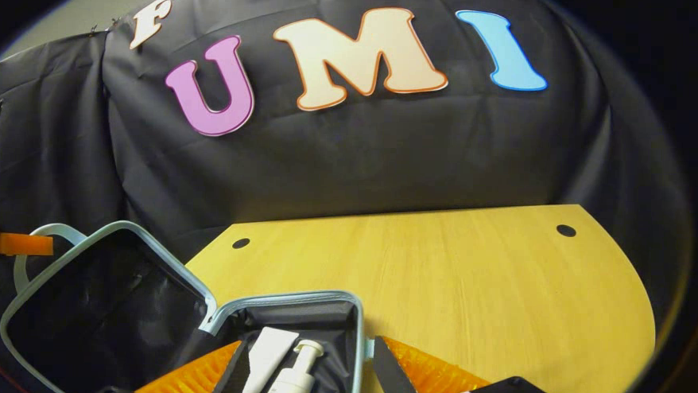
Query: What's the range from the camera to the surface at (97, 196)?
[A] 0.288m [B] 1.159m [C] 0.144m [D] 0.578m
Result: D
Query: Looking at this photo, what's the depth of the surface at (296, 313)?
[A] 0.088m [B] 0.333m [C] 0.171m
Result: B
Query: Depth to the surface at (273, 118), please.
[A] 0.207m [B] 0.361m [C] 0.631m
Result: C
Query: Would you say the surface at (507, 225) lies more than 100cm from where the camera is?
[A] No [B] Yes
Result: A
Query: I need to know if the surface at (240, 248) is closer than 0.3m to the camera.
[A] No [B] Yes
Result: A
